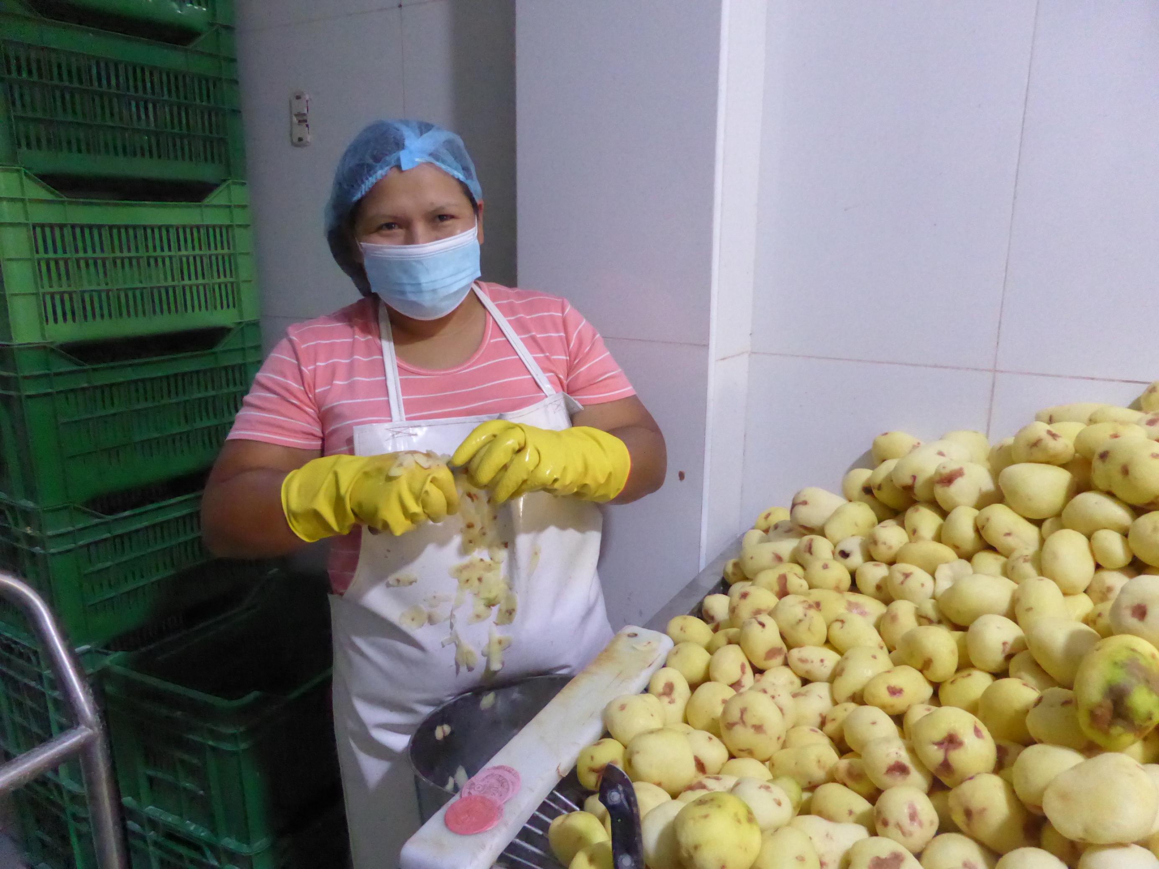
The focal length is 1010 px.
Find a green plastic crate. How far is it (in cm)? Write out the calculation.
Pixel: (230, 719)
Opposite edges: (162, 816), (322, 584)
Size in the image = √((322 − 162)² + (816 − 584)²) = 282 px
Real size ≈ 47.9 cm
Distance = focal length × real size ÷ size in the image = 1010 × 47.9 ÷ 282 = 171.6 cm
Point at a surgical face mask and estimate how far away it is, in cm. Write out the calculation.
Pixel: (423, 274)
Opposite edges: (369, 280), (478, 267)
Size in the image = √((478 − 369)² + (280 − 267)²) = 110 px
Real size ≈ 14.6 cm
Distance = focal length × real size ÷ size in the image = 1010 × 14.6 ÷ 110 = 134.1 cm
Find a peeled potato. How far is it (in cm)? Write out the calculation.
Pixel: (1036, 489)
Opposite edges: (998, 486), (1073, 492)
Size in the image = √((1073 − 998)² + (492 − 486)²) = 75 px
Real size ≈ 9.5 cm
Distance = focal length × real size ÷ size in the image = 1010 × 9.5 ÷ 75 = 127.9 cm
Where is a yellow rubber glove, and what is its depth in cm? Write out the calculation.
Pixel: (543, 461)
Opposite edges: (456, 454), (630, 466)
Size in the image = √((630 − 456)² + (466 − 454)²) = 174 px
Real size ≈ 21.4 cm
Distance = focal length × real size ÷ size in the image = 1010 × 21.4 ÷ 174 = 124.2 cm
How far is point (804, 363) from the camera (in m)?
1.632
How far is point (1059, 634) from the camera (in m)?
1.033
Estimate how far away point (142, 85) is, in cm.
183.8
